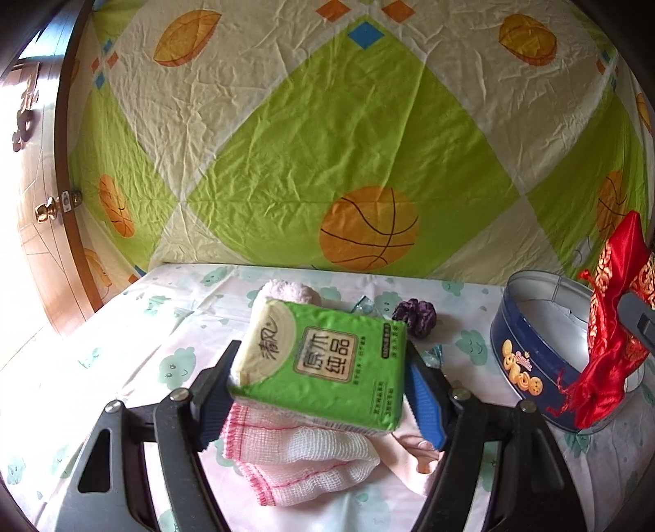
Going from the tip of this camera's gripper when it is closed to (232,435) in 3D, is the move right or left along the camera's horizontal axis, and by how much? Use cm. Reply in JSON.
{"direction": "left", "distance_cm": 5.6}

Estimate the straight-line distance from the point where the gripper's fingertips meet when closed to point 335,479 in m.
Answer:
0.10

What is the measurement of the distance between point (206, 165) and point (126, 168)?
22.3 centimetres

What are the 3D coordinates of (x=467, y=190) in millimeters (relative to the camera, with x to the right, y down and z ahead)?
(212, -128, 298)

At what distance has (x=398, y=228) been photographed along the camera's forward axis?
1.153 feet

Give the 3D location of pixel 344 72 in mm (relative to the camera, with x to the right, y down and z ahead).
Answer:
(31, -271, 243)

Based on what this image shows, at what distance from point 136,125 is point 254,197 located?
0.995ft

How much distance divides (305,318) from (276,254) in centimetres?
32.3

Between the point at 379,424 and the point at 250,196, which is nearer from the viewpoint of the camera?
the point at 379,424

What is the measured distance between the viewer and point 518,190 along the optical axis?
280 mm

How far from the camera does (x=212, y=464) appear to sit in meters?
0.15

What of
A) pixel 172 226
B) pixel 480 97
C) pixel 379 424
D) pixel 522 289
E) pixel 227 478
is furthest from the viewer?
pixel 172 226

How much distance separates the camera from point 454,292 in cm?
36.8

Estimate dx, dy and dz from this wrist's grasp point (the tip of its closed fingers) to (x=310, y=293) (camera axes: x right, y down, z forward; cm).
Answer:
(-0.8, -2.3, 9.2)

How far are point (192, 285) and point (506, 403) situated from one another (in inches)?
19.32

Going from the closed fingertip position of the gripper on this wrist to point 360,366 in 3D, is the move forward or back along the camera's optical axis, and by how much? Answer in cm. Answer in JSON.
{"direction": "back", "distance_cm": 3.9}

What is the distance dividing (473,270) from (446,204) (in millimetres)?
145

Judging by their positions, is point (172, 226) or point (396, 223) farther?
point (172, 226)

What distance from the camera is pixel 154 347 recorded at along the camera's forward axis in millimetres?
262

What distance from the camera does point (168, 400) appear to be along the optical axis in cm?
6.7

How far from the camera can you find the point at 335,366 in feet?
0.30

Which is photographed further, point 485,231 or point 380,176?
point 485,231

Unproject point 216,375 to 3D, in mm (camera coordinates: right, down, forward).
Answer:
(-40, 37, 85)

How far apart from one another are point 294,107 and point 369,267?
0.910 feet

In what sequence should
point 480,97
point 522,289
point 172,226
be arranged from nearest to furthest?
point 480,97, point 522,289, point 172,226

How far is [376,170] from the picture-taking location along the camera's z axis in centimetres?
30.4

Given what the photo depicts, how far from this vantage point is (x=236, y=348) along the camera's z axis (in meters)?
0.10
